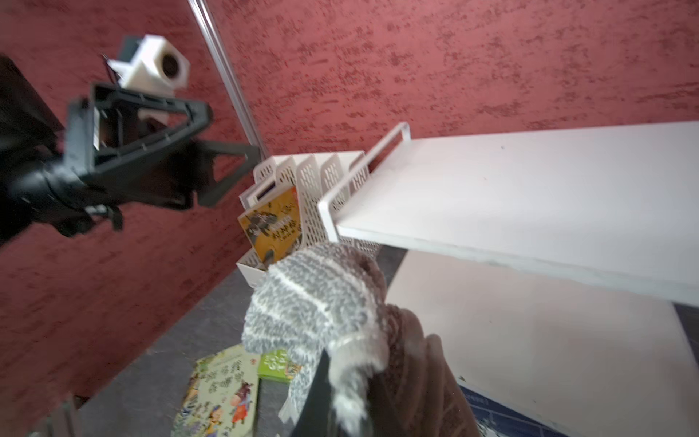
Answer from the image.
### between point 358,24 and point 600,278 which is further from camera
Point 358,24

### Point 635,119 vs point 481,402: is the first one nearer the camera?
No

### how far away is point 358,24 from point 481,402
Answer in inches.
23.5 inches

